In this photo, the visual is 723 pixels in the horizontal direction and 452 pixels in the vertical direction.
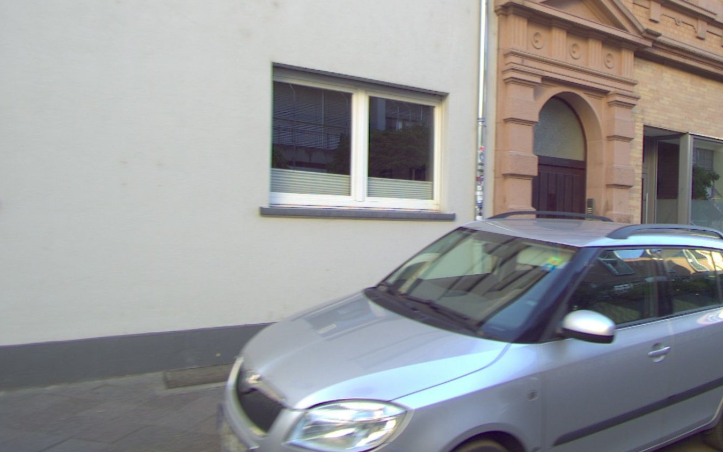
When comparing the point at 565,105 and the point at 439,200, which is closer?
the point at 439,200

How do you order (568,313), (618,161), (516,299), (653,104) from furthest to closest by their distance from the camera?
1. (653,104)
2. (618,161)
3. (568,313)
4. (516,299)

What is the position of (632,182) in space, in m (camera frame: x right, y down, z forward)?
(4.20, -0.65, 7.81)

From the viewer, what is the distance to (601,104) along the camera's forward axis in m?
7.40

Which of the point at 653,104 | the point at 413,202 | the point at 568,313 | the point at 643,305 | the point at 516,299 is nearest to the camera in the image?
the point at 643,305

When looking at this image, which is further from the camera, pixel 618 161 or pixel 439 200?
pixel 618 161

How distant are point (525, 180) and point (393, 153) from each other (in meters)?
3.05

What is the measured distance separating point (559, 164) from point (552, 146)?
708 mm

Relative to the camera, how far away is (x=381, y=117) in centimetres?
962

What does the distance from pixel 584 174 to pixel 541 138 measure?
1079 millimetres

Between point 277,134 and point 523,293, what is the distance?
8.69m

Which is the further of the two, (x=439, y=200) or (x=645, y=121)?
(x=645, y=121)

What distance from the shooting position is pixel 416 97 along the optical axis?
6.41 meters

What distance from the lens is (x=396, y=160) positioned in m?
9.14

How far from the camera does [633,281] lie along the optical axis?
3.17 meters

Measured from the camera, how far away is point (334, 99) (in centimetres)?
855

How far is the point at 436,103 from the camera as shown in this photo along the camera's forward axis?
6.50 metres

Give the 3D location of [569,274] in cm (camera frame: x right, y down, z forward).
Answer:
(108, 24, 264)

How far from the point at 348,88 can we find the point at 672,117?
5.74 meters

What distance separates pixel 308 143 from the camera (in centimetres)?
1150

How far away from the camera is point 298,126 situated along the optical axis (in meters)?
11.4

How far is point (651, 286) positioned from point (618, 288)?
1.59ft

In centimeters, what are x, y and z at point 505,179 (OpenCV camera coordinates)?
(182, -57, 652)
